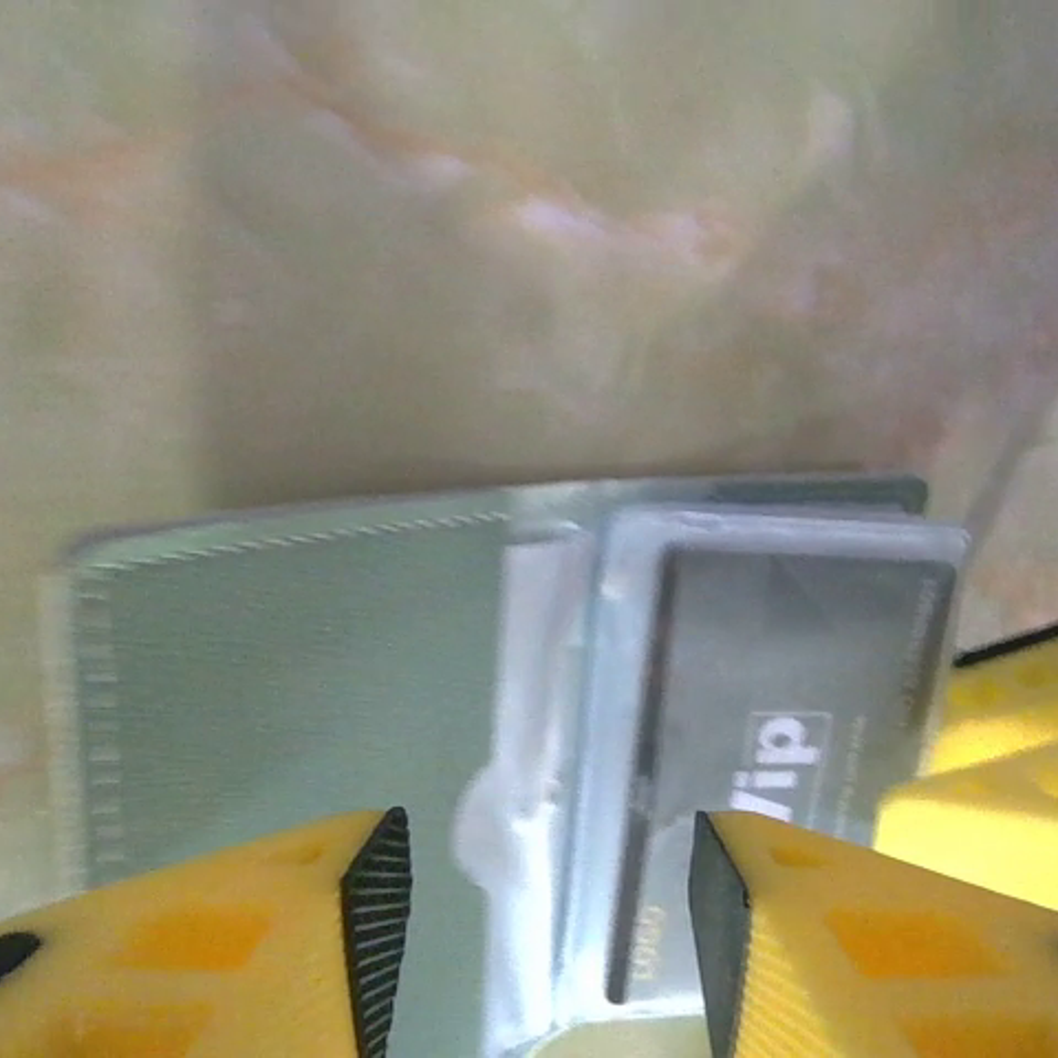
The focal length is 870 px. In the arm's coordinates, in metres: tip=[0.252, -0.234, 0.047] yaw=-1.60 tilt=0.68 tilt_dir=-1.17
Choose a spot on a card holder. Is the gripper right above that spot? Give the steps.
Card holder: at (274, 684)
Spot straight below the gripper: (404, 689)
Offset right in the image ~ -0.018 m
Offset up in the image ~ 0.004 m
Image right, in the arm's axes = (cos(yaw), sin(yaw)) = (cos(-1.60), sin(-1.60)) = (-0.029, -1.000)
Image up, in the arm's axes = (-sin(yaw), cos(yaw)) = (1.000, -0.029)
Move = offset right * image right + offset up * image up = -0.018 * (-0.029, -1.000) + 0.004 * (1.000, -0.029) = (0.005, 0.018) m
New position = tip + move = (0.252, -0.234) + (0.005, 0.018) = (0.257, -0.216) m
Length of the move = sqrt(0.005**2 + 0.018**2) = 0.019 m
Lined up (within 0.02 m)? 0.019 < 0.02, so yes
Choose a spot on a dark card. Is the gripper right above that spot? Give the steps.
Dark card: at (803, 684)
Spot straight below the gripper: (404, 689)
Offset right in the image ~ 0.067 m
Offset up in the image ~ -0.010 m
Image right, in the arm's axes = (cos(yaw), sin(yaw)) = (cos(-1.60), sin(-1.60)) = (-0.029, -1.000)
Image up, in the arm's axes = (-sin(yaw), cos(yaw)) = (1.000, -0.029)
Move = offset right * image right + offset up * image up = 0.067 * (-0.029, -1.000) + (-0.010) * (1.000, -0.029) = (-0.012, -0.067) m
New position = tip + move = (0.252, -0.234) + (-0.012, -0.067) = (0.240, -0.301) m
Length of the move = sqrt((-0.012)**2 + (-0.067)**2) = 0.068 m
Lined up (within 0.02 m)? 0.068 >= 0.02, so no
